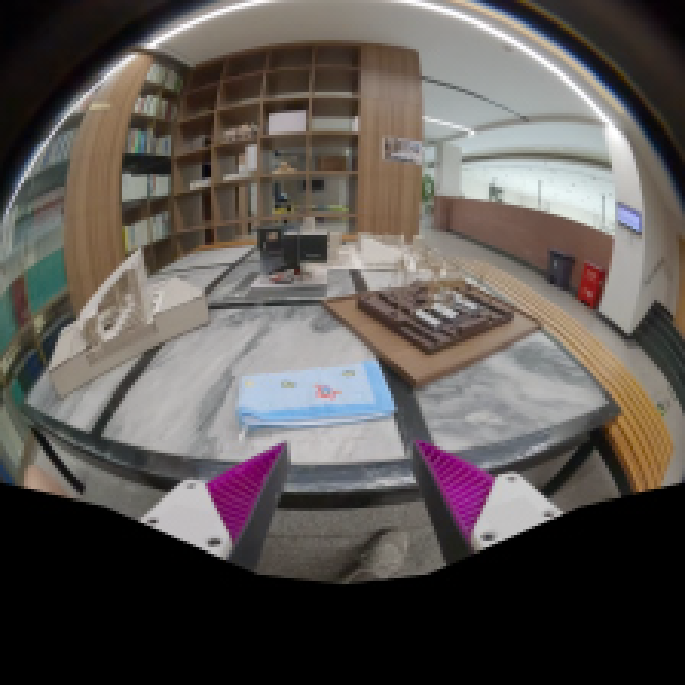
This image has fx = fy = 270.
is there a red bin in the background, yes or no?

Yes, on the right.

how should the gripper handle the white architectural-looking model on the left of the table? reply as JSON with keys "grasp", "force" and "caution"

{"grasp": "hold it by the solid base, not the thin upright parts", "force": "light", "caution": "looks delicate, so move slowly and keep it level"}

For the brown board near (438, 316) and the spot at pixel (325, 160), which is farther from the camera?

the spot at pixel (325, 160)

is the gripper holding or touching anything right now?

No, the jaws are open and empty.

